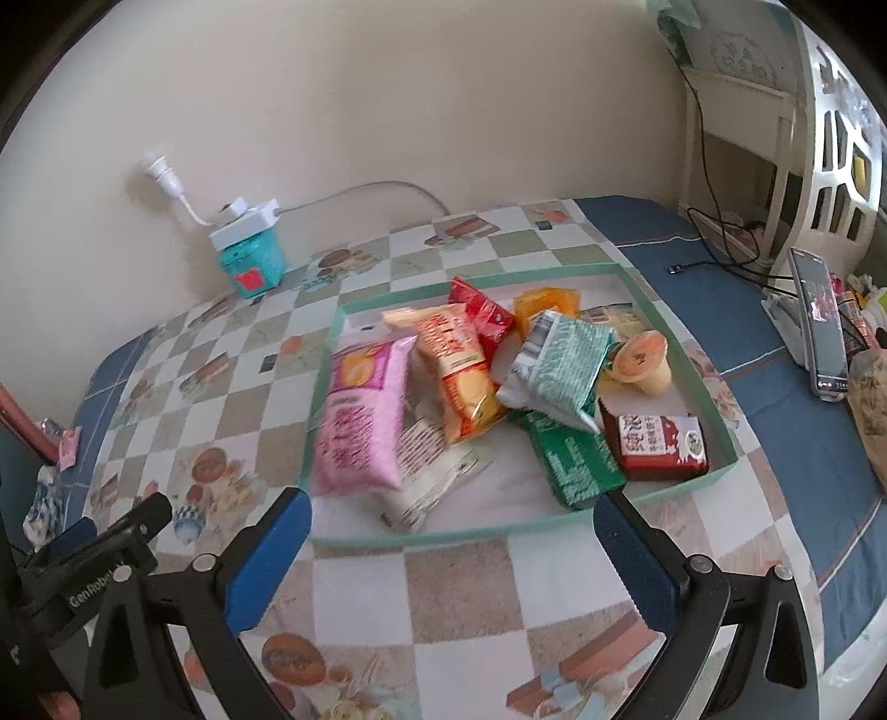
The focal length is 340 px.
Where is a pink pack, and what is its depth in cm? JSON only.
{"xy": [355, 446], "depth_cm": 17.5}
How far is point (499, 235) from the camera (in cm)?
42.3
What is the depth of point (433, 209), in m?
0.480
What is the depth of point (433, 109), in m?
0.357
